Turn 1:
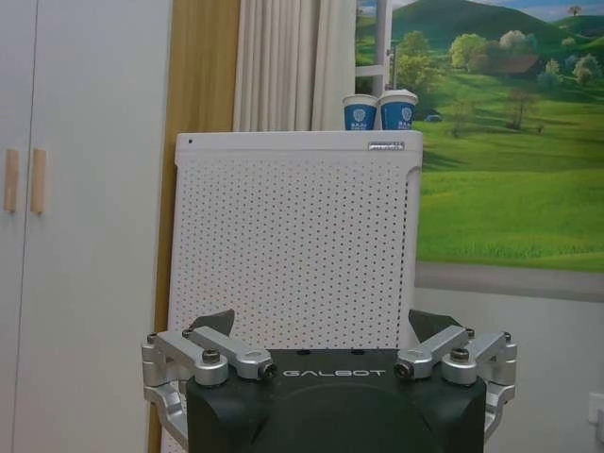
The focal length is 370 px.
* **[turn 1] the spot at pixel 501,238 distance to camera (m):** 1.116
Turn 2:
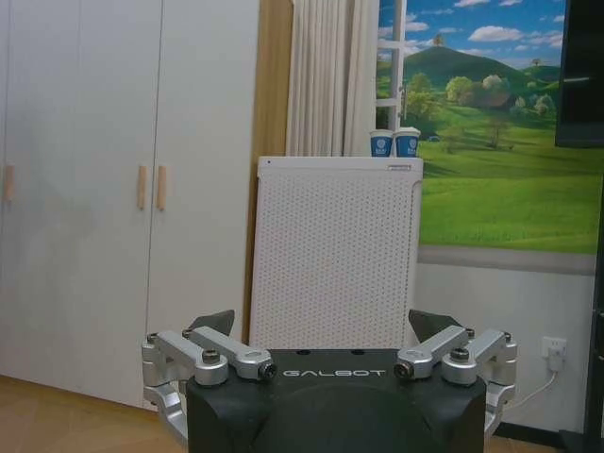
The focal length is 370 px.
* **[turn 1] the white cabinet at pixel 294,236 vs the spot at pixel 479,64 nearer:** white cabinet at pixel 294,236
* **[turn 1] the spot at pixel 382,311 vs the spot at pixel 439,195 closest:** spot at pixel 382,311
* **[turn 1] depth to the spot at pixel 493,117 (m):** 1.123
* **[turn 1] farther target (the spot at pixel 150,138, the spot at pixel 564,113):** spot at pixel 564,113
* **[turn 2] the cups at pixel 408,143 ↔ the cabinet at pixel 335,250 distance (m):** 0.442
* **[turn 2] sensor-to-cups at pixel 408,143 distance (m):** 1.266
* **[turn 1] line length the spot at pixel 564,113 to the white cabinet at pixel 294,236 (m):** 0.903
